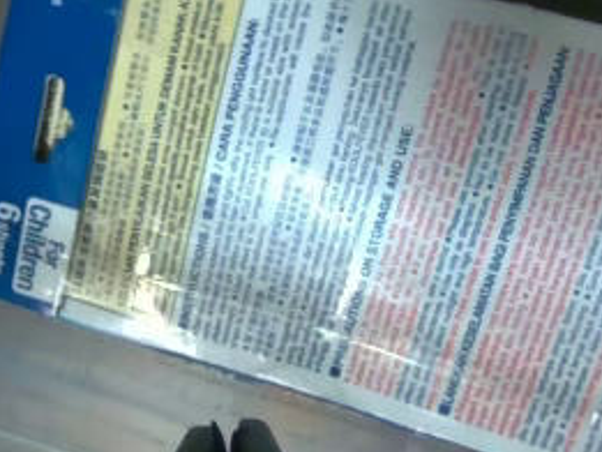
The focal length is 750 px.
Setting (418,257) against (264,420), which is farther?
(264,420)

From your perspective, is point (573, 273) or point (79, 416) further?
point (79, 416)

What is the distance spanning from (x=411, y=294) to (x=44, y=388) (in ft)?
0.40

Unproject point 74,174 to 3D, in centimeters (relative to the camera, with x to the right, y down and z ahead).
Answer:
(-5.6, -1.3, 18.1)

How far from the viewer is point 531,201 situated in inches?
6.75

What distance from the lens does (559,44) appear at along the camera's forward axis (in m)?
0.16

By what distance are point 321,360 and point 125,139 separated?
7.2cm

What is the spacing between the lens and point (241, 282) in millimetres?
184

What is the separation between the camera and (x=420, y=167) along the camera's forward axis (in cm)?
17.3

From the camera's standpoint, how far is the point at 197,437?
8.7 cm

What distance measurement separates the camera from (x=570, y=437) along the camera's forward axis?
7.16 inches

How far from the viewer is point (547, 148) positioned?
0.553 ft

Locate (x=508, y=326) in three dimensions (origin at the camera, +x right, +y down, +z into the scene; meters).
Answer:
(0.047, 0.023, 0.178)

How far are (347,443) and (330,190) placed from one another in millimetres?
84

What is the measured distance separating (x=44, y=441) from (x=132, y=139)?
11.2 cm

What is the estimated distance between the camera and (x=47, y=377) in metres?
0.23

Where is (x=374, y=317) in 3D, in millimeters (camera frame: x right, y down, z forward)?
(17, 22, 182)

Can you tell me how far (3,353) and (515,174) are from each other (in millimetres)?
160

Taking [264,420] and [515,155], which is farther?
[264,420]

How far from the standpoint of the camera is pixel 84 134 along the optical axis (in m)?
0.18

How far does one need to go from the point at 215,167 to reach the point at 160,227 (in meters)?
0.02
